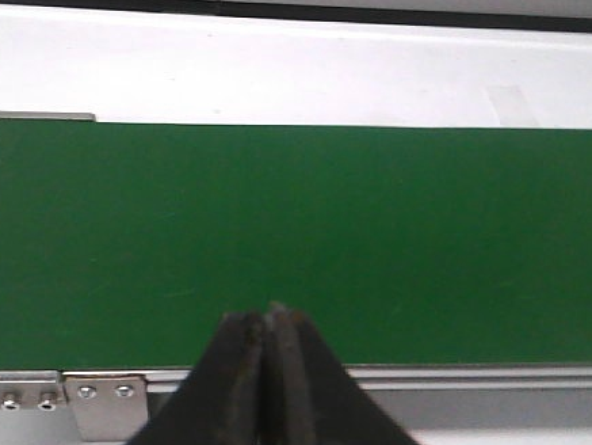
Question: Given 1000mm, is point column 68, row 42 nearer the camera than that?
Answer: yes

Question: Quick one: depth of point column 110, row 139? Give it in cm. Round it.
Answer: 36cm

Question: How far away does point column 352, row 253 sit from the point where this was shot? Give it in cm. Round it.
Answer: 33cm

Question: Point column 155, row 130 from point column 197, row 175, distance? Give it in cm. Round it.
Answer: 4cm

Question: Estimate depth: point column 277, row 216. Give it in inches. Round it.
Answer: 13in

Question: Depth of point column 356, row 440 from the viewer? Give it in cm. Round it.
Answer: 8cm

